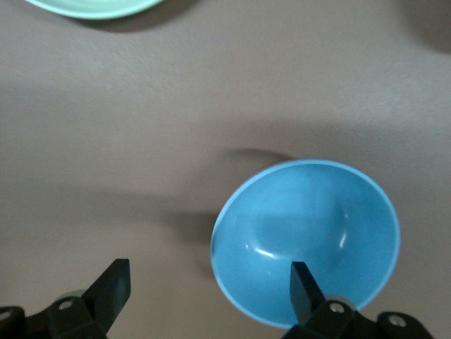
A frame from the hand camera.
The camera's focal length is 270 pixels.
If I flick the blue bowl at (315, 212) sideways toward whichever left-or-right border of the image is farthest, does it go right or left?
Left
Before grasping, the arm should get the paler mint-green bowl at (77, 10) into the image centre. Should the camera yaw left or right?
Left
